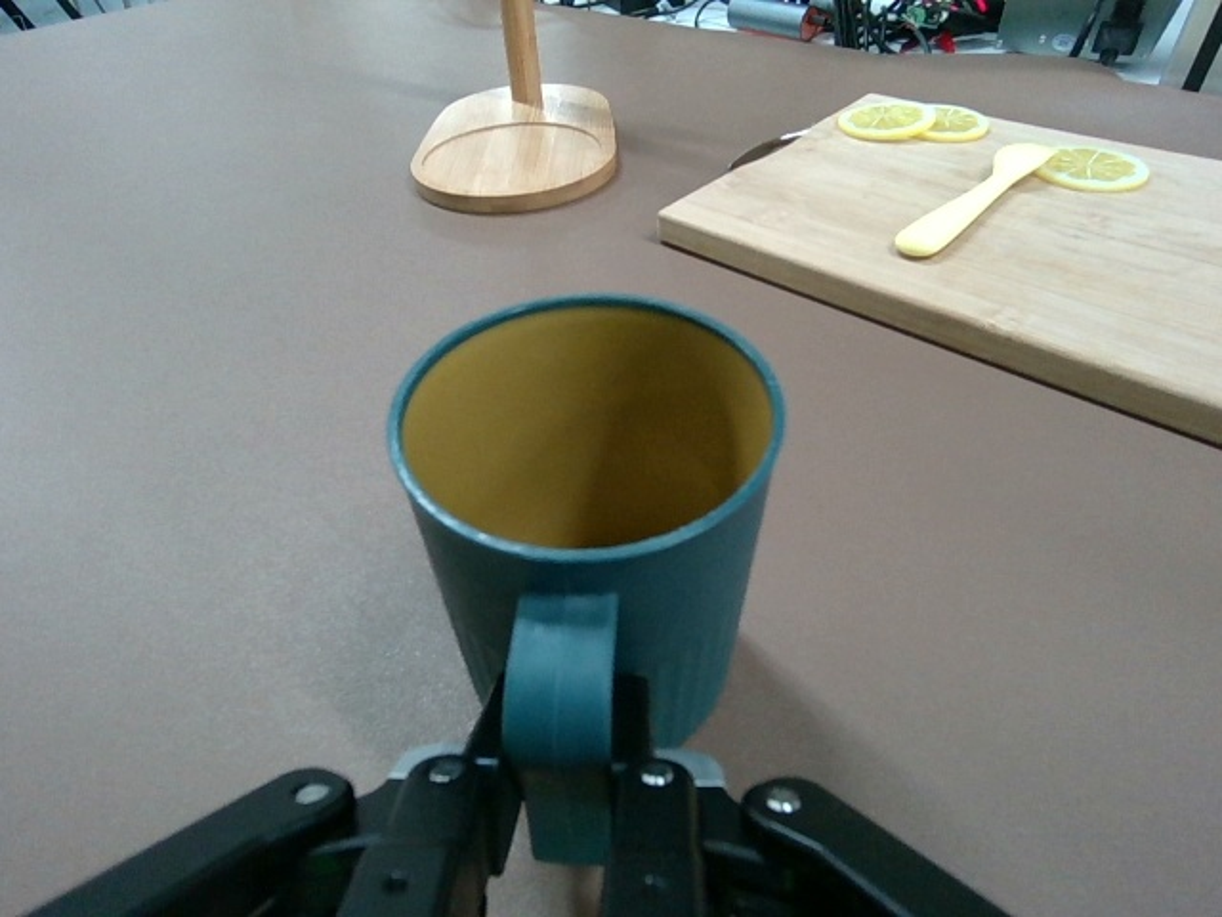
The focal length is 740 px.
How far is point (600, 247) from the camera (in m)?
0.411
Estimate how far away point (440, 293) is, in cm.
38.6
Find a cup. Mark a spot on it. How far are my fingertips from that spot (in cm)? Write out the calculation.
Where the fingertips would meet: pixel (570, 746), depth ≈ 16.4 cm
Cup: pixel (587, 440), depth ≈ 20.4 cm
Ahead = object depth − fingertip depth = 20.4 − 16.4 = 4.0 cm
Right of the fingertips ≈ 0.2 cm
Down from the fingertips ≈ -6.9 cm
Straight-line distance = √(ahead² + right² + down²) = √(4.0² + 0.2² + (-6.9)²) = 8.0 cm
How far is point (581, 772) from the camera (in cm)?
12.2
